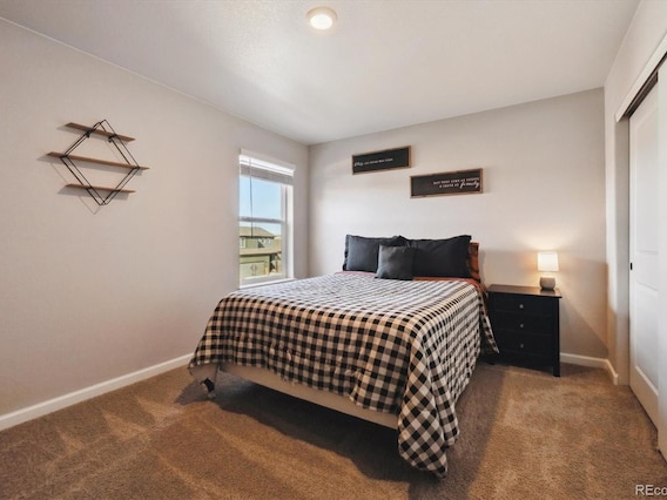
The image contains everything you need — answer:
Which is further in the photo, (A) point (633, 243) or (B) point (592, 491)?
(A) point (633, 243)

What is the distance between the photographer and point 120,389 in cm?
232

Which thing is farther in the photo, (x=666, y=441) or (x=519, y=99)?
(x=519, y=99)

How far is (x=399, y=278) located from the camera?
2.89m

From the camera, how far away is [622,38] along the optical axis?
78.5 inches

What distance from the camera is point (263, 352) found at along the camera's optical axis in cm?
190

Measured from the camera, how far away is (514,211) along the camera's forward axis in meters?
2.99

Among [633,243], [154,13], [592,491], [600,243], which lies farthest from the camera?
[600,243]

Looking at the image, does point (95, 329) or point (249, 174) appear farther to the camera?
point (249, 174)

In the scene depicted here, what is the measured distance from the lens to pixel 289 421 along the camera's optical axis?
1.86 meters

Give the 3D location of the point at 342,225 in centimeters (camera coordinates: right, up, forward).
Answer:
(12, 31, 402)

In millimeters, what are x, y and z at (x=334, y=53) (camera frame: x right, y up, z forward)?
(6, 1343, 2139)

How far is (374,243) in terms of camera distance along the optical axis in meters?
3.38

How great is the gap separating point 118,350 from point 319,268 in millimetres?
2392

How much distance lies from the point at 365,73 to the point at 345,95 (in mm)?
403

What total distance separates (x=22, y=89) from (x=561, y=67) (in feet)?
12.0

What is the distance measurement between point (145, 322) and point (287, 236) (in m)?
1.93

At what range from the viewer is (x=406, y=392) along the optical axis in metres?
1.33

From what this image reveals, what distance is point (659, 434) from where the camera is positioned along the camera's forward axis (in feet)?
4.93

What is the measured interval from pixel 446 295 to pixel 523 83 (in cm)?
191

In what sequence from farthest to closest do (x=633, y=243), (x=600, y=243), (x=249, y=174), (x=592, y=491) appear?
(x=249, y=174), (x=600, y=243), (x=633, y=243), (x=592, y=491)

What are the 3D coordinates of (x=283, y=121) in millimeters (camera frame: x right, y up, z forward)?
(-539, 1394, 3404)

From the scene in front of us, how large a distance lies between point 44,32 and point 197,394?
2.53m
